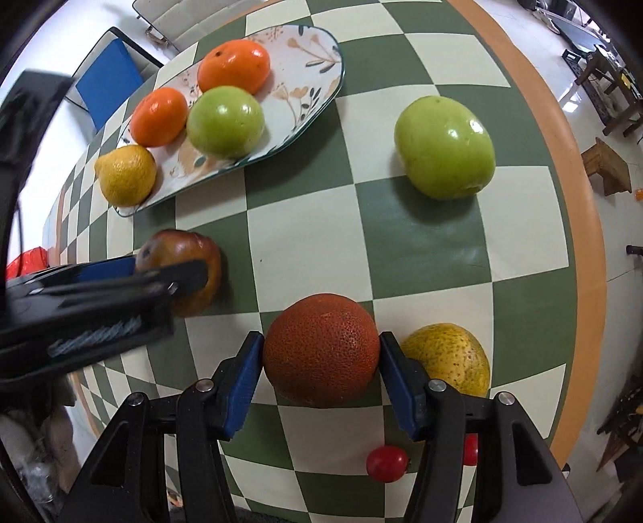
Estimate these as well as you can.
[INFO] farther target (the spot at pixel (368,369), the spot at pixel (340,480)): The spot at pixel (340,480)
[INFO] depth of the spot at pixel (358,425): 155 millimetres
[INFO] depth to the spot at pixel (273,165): 169 millimetres
